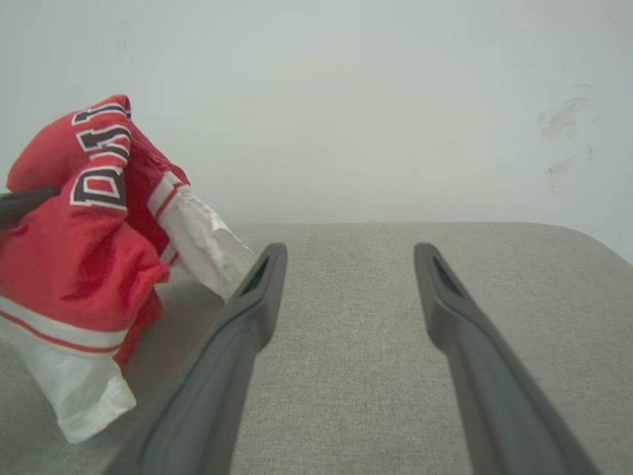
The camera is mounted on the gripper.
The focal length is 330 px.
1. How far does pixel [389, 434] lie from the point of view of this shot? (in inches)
The distance between the lens and pixel [389, 434] is 8.1 inches.
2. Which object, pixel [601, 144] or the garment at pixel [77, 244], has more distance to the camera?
Looking at pixel [601, 144] and the garment at pixel [77, 244], the one further back is pixel [601, 144].
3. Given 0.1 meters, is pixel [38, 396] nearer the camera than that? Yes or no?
No.
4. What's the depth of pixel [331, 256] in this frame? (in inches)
From the viewpoint of this photo, pixel [331, 256] is 15.1 inches away.
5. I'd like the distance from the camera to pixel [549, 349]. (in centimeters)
The camera sees pixel [549, 349] at a depth of 24.7 centimeters.
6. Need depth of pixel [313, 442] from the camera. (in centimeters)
Looking through the camera, pixel [313, 442] is about 20.7 centimeters away.
